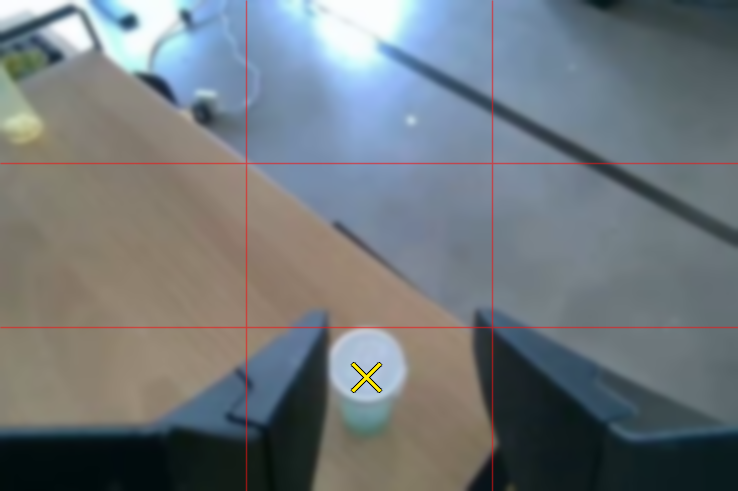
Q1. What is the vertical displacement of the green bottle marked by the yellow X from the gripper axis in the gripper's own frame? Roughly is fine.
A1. Down 4 cm.

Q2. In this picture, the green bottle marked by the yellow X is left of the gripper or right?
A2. Left.

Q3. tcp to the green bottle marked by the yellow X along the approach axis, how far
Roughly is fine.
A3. 4 cm.

